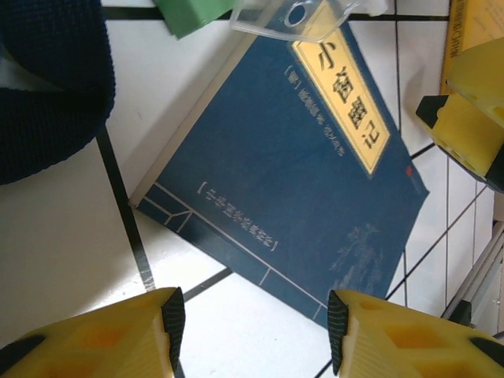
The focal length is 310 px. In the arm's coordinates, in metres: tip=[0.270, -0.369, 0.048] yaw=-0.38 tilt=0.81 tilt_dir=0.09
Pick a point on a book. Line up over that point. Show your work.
Book: at (286, 176)
Going straight down, the gripper lands at: (189, 270)
Offset right in the image ~ 0.045 m
Offset up in the image ~ 0.034 m
Image right, in the arm's axes = (cos(yaw), sin(yaw)) = (cos(-0.38), sin(-0.38)) = (0.929, -0.371)
Image up, in the arm's axes = (-sin(yaw), cos(yaw)) = (0.371, 0.929)
Move = offset right * image right + offset up * image up = 0.045 * (0.929, -0.371) + 0.034 * (0.371, 0.929) = (0.054, 0.015) m
New position = tip + move = (0.270, -0.369) + (0.054, 0.015) = (0.324, -0.354) m
Length of the move = sqrt(0.054**2 + 0.015**2) = 0.056 m
Already lined up (within 0.02 m)? 0.056 >= 0.02, so no
